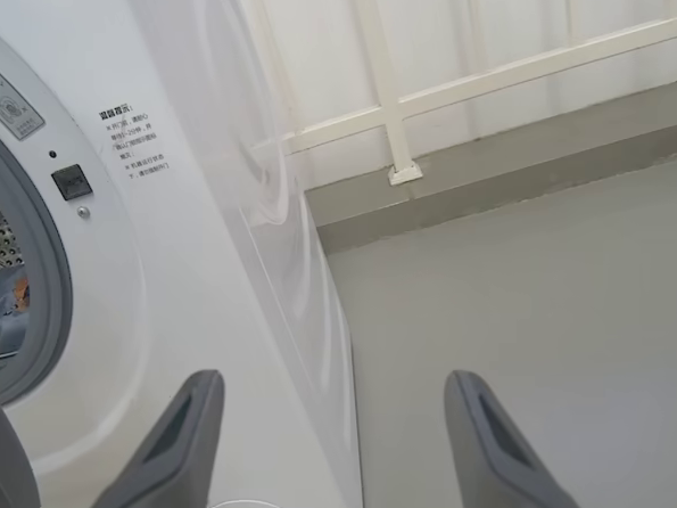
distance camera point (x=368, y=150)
1.074 meters
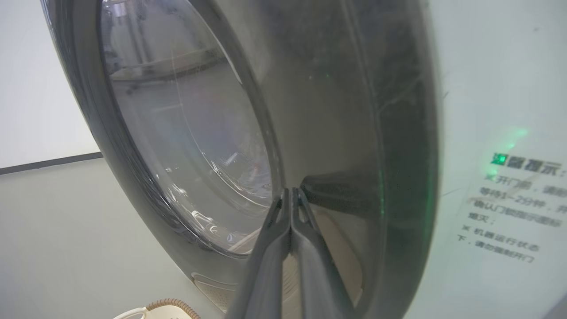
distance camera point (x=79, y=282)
0.561 meters
